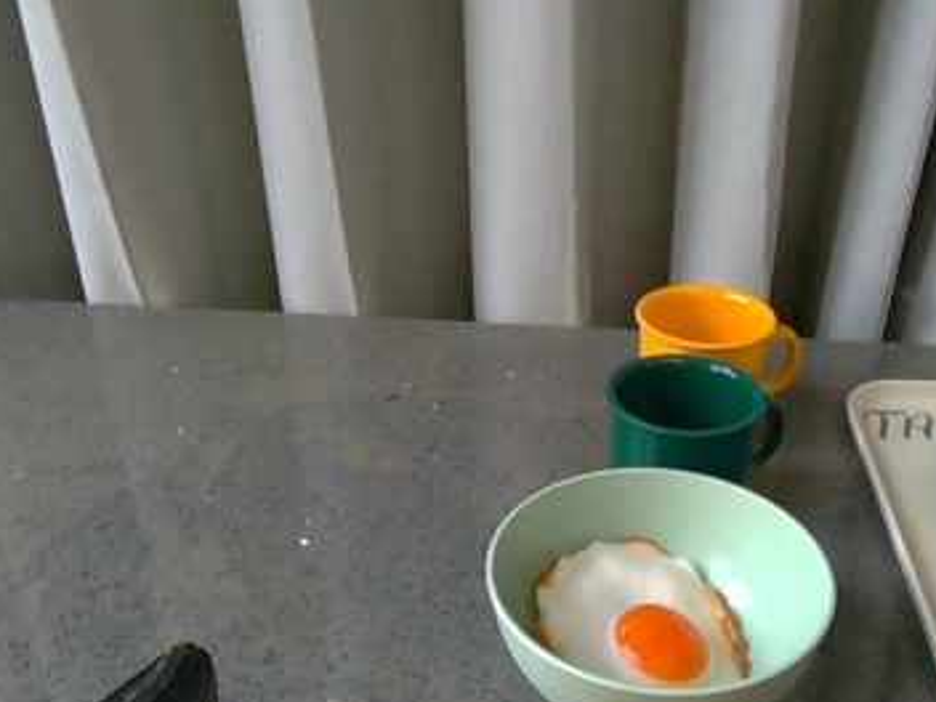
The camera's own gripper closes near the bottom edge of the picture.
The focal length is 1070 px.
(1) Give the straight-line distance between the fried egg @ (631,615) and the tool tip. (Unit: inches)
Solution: 12.7
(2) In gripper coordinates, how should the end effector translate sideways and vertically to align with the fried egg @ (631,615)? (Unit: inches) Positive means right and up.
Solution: (+1.1, -7.6)
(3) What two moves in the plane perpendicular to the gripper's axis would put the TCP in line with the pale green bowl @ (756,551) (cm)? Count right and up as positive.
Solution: (+8.2, -18.4)
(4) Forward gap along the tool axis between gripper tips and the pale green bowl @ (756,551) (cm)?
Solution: 28.5
